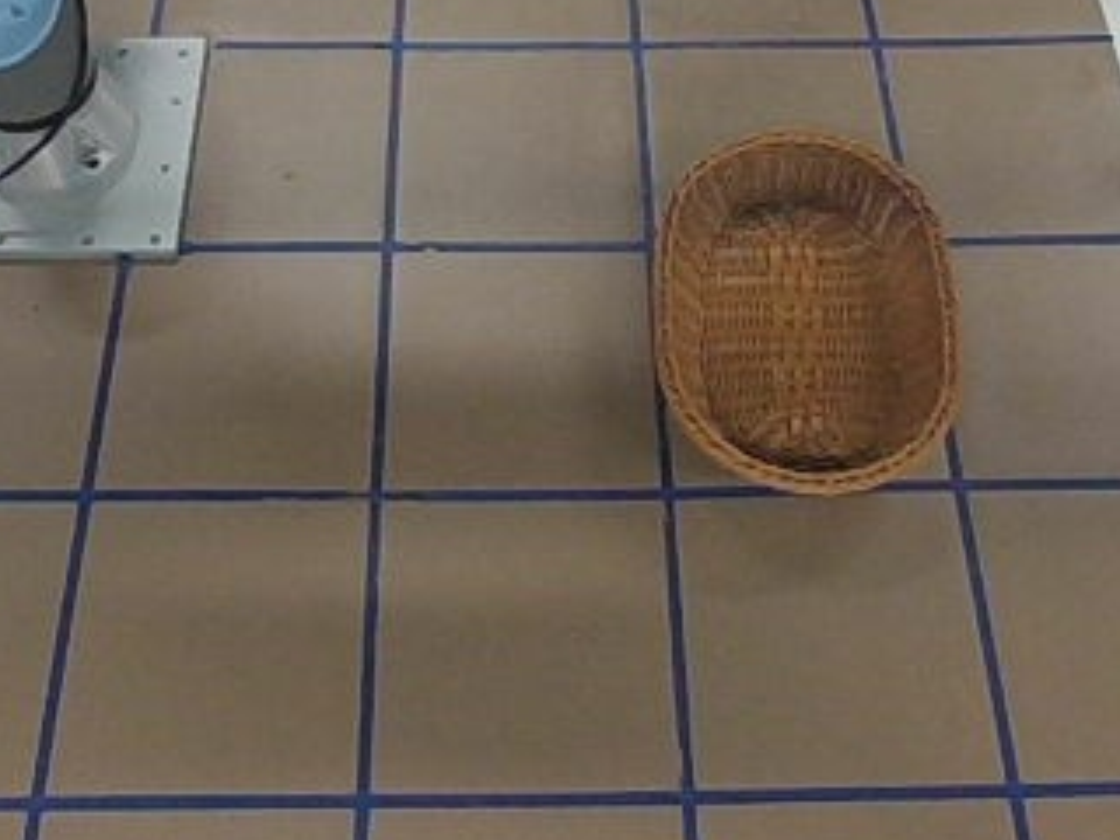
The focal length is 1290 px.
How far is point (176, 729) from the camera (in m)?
0.973
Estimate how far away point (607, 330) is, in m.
1.140
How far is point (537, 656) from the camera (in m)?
0.999
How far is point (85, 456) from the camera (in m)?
1.083
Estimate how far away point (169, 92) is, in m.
1.255
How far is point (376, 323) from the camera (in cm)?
114.3
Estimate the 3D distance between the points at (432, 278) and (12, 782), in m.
0.525
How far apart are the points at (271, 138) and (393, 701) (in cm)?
55.0
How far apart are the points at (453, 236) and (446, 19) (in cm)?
26.2
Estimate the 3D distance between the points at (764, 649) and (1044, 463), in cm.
28.9
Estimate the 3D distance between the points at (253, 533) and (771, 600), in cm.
41.8
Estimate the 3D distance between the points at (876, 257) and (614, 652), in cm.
42.3
